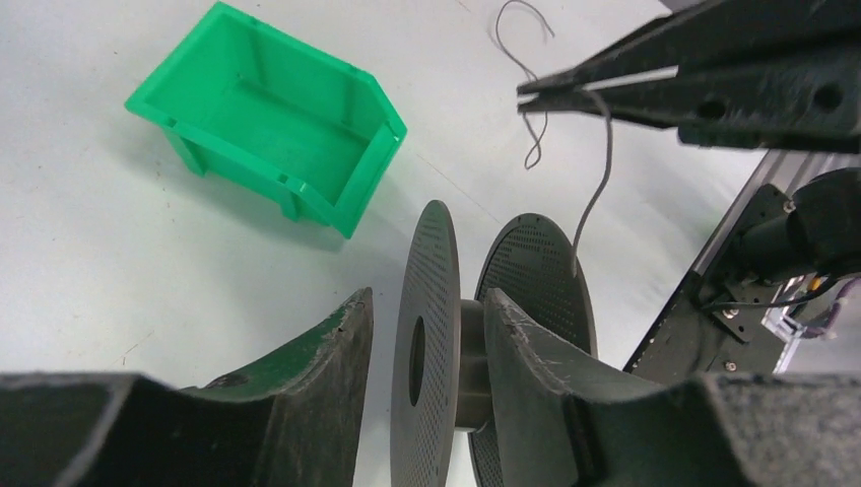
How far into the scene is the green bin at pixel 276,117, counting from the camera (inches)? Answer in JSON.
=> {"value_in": 16}
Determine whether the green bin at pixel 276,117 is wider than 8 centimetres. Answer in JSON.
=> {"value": true}
